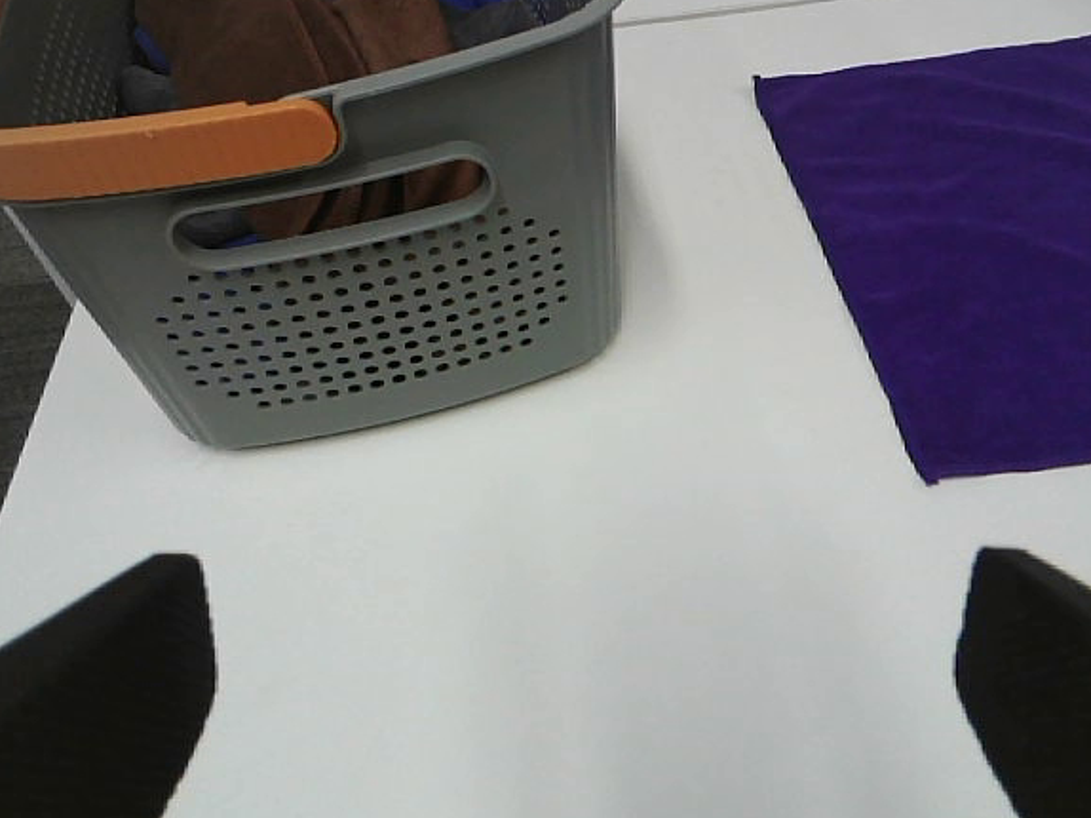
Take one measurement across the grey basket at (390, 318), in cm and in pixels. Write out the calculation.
True size ≈ 22.2 cm
Edge pixels: (126, 357), (612, 149)
Size in pixels = √((612 - 126)² + (357 - 149)²) = 529 px
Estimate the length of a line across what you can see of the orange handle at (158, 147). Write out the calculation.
True size ≈ 2.3 cm
Edge pixels: (155, 114), (162, 186)
Size in pixels = √((162 - 155)² + (186 - 114)²) = 72 px
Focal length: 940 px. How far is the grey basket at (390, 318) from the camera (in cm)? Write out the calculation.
Depth = focal length · true size / size in pixels = 940 · 22.2 / 529 = 39.4 cm
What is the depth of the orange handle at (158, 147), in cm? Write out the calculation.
Depth = focal length · true size / size in pixels = 940 · 2.3 / 72 = 30.0 cm
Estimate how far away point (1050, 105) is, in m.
0.581
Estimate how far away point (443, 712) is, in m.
0.369
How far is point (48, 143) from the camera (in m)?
0.303
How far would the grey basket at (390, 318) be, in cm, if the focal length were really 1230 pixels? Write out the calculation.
Depth = focal length · true size / size in pixels = 1230 · 22.2 / 529 = 51.6 cm
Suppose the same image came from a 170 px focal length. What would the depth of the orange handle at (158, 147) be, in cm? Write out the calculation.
Depth = focal length · true size / size in pixels = 170 · 2.3 / 72 = 5.4 cm
